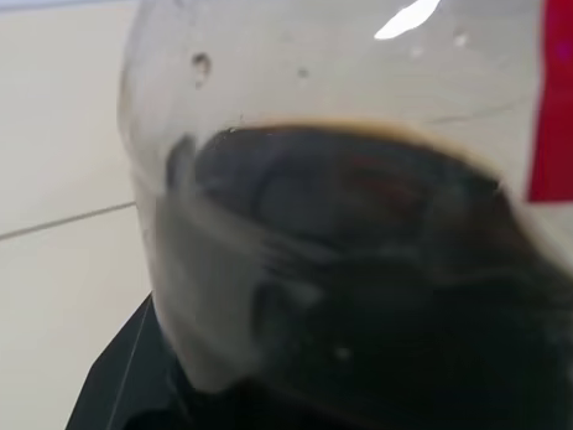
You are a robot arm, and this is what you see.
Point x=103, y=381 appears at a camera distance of 7 centimeters.
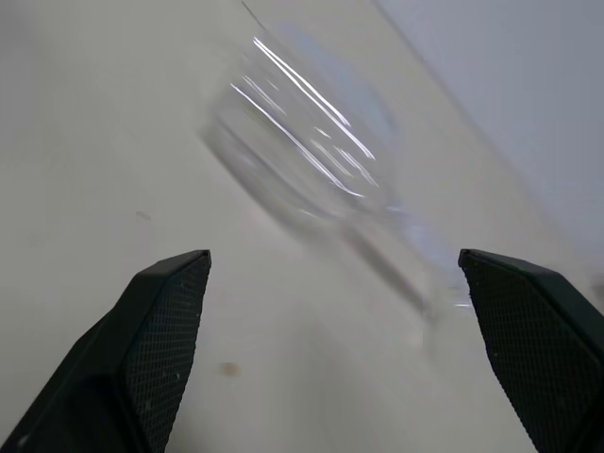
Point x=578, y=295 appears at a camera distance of 7 centimeters.
